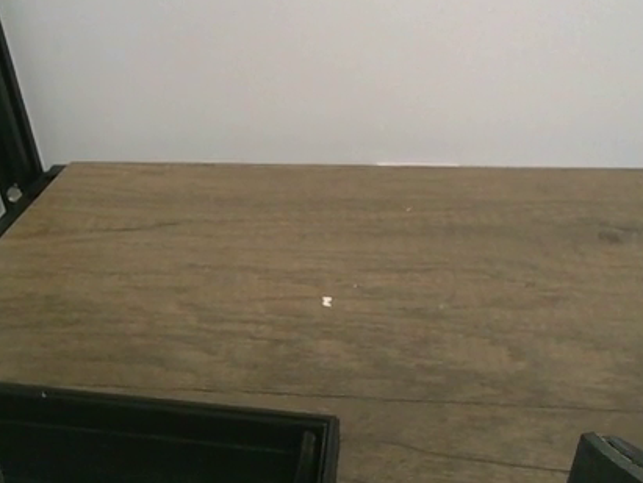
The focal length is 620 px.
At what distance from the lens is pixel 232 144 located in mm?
484

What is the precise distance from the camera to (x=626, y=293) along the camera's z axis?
1.075ft

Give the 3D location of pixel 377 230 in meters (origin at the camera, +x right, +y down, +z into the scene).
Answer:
(0.034, -0.007, 0.384)

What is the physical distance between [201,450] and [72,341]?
120mm

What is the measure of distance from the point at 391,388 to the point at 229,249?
14.3 centimetres

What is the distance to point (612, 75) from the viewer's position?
0.44m

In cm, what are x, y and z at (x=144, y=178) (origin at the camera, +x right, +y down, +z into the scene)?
(-13.2, -4.7, 45.0)

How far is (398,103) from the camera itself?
0.46 m

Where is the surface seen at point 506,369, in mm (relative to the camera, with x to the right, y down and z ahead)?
(83, 58, 281)

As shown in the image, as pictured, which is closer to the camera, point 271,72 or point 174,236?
point 174,236

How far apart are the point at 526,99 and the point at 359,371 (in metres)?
0.27

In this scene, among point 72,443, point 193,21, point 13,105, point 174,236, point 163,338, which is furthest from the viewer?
point 13,105

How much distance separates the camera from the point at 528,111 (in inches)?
17.87

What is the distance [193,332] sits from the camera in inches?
12.04

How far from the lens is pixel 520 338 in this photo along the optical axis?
29.9 centimetres

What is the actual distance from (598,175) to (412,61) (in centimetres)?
15.2

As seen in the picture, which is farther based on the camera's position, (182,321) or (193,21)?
(193,21)

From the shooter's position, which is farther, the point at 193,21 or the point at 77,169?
the point at 77,169

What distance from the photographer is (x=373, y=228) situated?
38.6cm

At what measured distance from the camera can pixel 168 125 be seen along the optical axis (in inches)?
18.78

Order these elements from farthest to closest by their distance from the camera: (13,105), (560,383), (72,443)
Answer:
(13,105) → (560,383) → (72,443)

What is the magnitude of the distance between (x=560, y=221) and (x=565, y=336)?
11.1 cm

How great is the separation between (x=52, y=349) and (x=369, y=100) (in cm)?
28.2
